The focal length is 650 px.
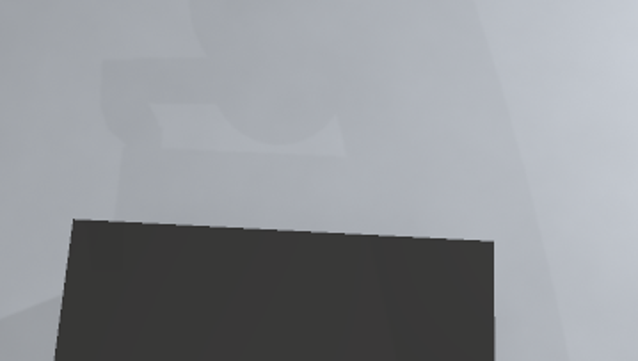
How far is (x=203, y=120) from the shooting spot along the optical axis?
341 mm

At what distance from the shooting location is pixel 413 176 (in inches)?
13.18

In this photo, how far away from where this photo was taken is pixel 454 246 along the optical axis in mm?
232

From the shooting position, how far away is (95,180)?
0.33 metres

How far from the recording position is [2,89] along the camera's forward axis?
0.34 m

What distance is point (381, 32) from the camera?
0.36 m
